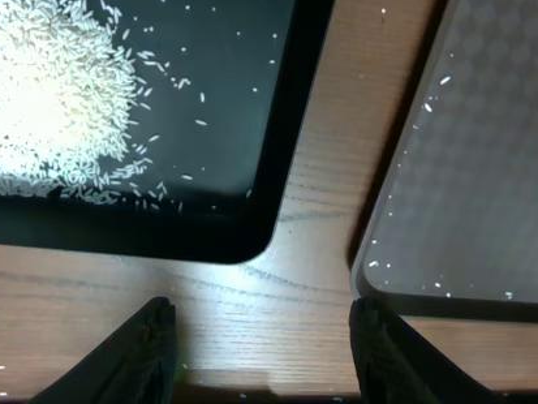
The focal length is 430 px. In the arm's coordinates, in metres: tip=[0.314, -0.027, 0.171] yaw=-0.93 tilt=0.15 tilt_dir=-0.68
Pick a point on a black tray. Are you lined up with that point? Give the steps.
Black tray: at (235, 154)
Going straight down, the gripper lands at: (216, 106)
Error right in the picture ≈ 0.012 m
Error up in the picture ≈ -0.033 m
Picture right, in the arm's axes = (cos(yaw), sin(yaw)) = (cos(-0.93), sin(-0.93)) = (0.598, -0.802)
Picture up, in the arm's axes = (-sin(yaw), cos(yaw)) = (0.802, 0.598)
Move = error right × picture right + error up × picture up = 0.012 × (0.598, -0.802) + (-0.033) × (0.802, 0.598) = (-0.019, -0.029) m
Goal = tip + move = (0.314, -0.027) + (-0.019, -0.029) = (0.295, -0.056) m
Length of the move = √((-0.019)² + (-0.029)²) = 0.035 m
Lined up (within 0.02 m)? 0.035 ≥ 0.02, so no
